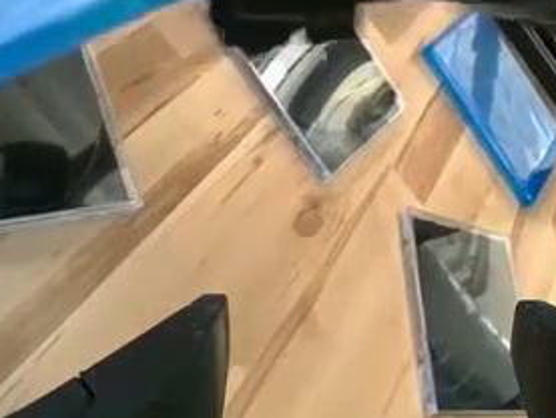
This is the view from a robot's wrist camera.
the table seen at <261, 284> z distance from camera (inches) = 14.9
